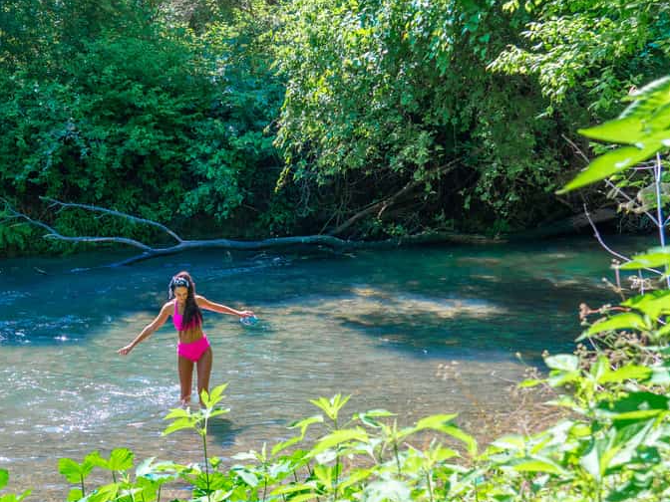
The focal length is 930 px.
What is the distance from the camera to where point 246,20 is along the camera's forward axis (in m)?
26.2

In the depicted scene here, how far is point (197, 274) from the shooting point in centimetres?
1873

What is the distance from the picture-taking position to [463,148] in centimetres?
2042

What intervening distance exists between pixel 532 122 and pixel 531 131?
0.36 meters

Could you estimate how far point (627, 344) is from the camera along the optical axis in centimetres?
304

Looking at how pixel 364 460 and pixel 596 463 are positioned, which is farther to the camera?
pixel 364 460

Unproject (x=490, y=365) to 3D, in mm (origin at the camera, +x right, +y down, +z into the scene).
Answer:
(1914, 1424, 11847)

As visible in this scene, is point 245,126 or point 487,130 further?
point 245,126

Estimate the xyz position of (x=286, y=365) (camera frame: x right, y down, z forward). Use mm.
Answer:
(-629, 1475, 11967)

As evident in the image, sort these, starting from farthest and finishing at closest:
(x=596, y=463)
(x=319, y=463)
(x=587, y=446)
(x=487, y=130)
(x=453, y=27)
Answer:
(x=487, y=130), (x=453, y=27), (x=319, y=463), (x=587, y=446), (x=596, y=463)

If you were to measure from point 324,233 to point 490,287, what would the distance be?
21.5ft

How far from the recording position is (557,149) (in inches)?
706

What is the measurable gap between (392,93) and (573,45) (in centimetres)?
636

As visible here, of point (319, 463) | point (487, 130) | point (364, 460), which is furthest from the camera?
point (487, 130)

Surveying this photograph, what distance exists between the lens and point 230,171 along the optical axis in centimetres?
2174

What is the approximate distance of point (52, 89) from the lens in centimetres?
2203

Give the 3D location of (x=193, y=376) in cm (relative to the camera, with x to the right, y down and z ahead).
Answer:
(-175, 157, 1138)

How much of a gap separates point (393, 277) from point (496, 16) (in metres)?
5.36

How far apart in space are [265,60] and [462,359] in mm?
14426

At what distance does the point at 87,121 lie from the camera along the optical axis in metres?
22.2

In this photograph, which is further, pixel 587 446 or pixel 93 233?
pixel 93 233

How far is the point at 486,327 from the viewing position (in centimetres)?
1388

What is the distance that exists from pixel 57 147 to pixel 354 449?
2002 centimetres
